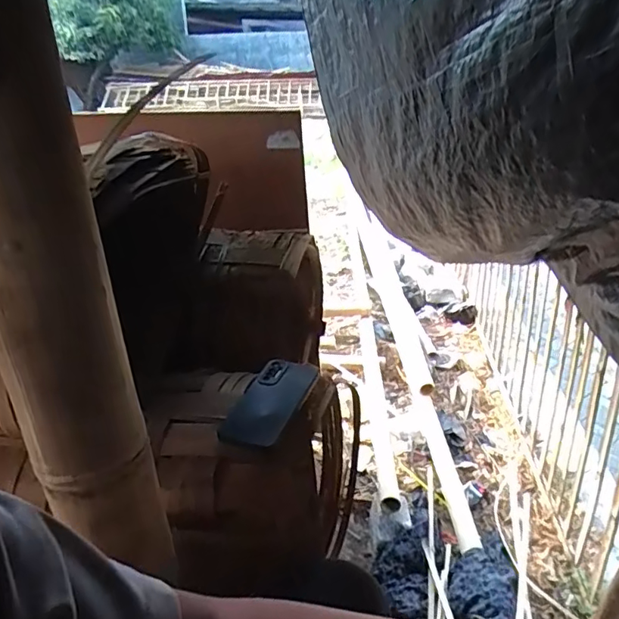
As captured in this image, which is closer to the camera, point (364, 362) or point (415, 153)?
point (415, 153)

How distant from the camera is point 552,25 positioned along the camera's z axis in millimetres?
645

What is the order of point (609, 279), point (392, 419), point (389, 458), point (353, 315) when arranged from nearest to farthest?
point (609, 279) → point (389, 458) → point (392, 419) → point (353, 315)

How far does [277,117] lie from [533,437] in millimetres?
1543

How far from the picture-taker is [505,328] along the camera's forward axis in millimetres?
2539

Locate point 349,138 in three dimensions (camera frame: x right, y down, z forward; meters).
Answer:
(0.111, -0.475, 1.435)

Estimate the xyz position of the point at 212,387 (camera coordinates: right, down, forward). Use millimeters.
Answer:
(-137, 110, 727)

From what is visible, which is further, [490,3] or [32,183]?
[490,3]

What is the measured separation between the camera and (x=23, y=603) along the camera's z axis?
0.23 metres

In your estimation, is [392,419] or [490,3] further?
[392,419]

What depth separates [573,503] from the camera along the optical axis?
1633 mm

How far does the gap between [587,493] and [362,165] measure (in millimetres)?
1208

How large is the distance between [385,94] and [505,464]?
1429 mm

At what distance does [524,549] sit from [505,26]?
56.30 inches

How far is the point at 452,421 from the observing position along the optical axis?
2.12m

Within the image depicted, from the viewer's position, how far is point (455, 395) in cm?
235.1

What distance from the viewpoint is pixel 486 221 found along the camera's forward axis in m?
1.10

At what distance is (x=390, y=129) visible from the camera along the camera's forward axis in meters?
1.20

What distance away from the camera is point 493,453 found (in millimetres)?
1970

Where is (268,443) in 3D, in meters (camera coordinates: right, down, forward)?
(-0.049, 0.158, 0.607)

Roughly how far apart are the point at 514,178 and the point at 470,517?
1.19 m

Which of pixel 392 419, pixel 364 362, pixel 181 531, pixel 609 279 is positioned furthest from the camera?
pixel 364 362

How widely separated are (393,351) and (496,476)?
2.895ft
